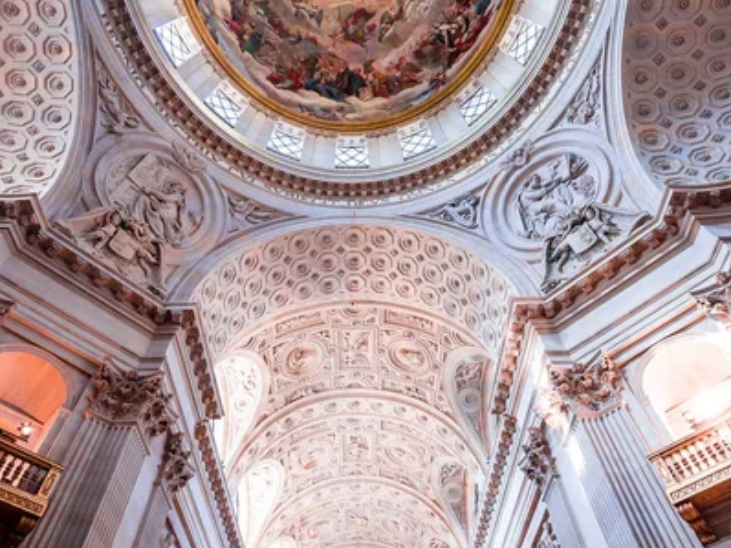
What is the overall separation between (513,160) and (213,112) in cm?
932

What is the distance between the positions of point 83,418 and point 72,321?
202 centimetres

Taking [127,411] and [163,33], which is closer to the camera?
[127,411]

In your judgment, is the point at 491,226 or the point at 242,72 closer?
the point at 491,226

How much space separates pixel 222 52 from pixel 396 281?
31.9 ft

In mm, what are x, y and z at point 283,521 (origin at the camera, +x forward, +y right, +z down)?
(22468, -3456, 10369)

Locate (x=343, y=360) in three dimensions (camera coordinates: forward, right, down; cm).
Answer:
(1882, -76, 298)

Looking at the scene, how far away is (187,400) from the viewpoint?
12.5 meters

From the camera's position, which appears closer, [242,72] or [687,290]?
[687,290]

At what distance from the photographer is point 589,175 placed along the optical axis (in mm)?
14283

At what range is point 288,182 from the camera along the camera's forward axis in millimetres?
16935

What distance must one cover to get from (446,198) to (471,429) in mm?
7253

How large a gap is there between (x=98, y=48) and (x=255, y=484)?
51.2ft

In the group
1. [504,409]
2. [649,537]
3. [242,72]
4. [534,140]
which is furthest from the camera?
[242,72]

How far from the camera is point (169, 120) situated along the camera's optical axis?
15640 millimetres

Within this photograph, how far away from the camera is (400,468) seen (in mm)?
21711

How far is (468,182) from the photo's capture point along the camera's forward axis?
1634cm

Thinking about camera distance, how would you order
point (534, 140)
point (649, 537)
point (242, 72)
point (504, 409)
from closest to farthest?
point (649, 537)
point (504, 409)
point (534, 140)
point (242, 72)

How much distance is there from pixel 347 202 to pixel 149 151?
18.8ft

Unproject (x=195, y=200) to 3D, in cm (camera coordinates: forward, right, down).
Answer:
(1542, -473, -200)

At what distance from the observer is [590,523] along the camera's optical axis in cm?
960

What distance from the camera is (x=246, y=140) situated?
17.4 metres

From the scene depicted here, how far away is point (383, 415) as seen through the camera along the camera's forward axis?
65.8 ft
